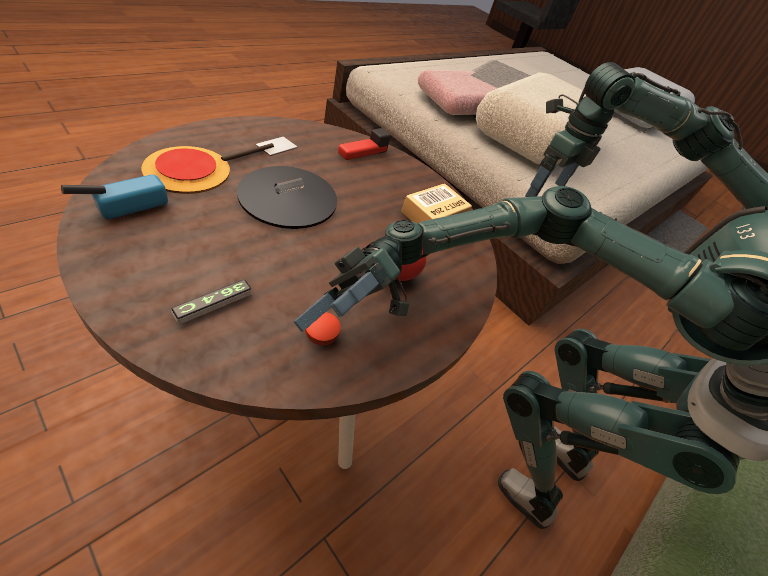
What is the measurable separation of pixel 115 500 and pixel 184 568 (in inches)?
10.61

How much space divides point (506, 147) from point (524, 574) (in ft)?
5.72

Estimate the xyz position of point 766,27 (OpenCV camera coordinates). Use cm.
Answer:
(341.2, -232.4, 366.3)

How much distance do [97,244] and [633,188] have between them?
7.250ft

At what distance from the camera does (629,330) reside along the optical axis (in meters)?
2.06

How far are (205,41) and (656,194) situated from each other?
333.5cm

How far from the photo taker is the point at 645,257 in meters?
0.67

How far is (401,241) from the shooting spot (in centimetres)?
66.3

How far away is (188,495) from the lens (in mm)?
1170

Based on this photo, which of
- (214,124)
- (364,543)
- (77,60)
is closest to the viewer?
(214,124)

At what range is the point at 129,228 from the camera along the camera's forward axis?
2.549 feet

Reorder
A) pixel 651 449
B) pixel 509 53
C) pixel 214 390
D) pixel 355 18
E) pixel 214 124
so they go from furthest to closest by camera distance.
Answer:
pixel 355 18, pixel 509 53, pixel 214 124, pixel 651 449, pixel 214 390

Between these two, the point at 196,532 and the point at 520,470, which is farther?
the point at 520,470

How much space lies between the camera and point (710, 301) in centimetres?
62.2

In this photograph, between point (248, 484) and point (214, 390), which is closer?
point (214, 390)

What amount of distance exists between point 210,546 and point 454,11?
257.74 inches

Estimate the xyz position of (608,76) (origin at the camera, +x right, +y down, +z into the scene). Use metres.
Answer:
(0.373, -0.351, 0.682)

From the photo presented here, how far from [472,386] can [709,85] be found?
4.49 m

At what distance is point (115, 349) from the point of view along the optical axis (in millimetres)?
617

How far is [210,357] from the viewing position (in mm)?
641

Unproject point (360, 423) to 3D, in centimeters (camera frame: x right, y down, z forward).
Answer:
(-8.2, 47.1, 142.6)

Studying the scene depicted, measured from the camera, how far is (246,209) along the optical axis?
0.86 meters

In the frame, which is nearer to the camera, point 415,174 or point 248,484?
point 415,174
